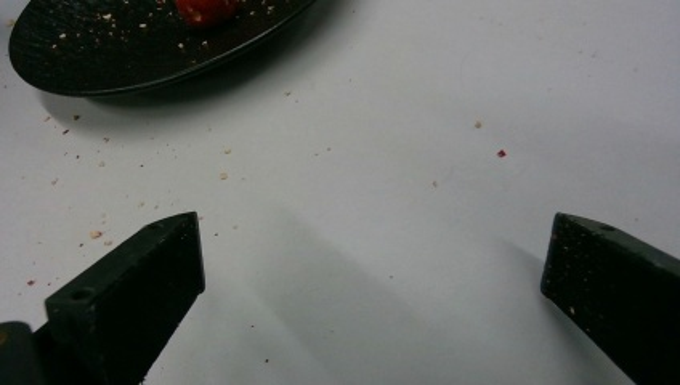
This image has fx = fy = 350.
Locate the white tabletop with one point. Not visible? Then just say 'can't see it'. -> (448, 97)
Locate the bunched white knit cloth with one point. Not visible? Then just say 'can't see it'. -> can't see it
